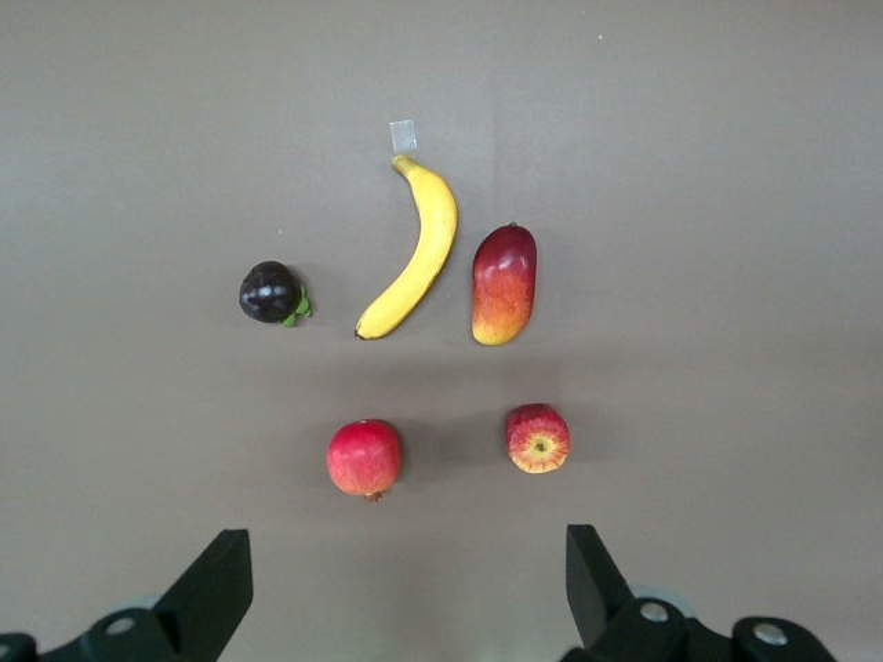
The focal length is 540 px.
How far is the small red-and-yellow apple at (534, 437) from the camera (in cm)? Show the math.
Physical size ≈ 6.3 cm
Edge pixels: (505, 437), (569, 437)
Apparent size = 569 − 505 = 64 px
Distance from the camera = focal length × physical size / apparent size = 540 × 6.3 / 64 = 53.2 cm
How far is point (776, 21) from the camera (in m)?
0.511
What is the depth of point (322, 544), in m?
0.629
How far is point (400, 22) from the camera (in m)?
0.521
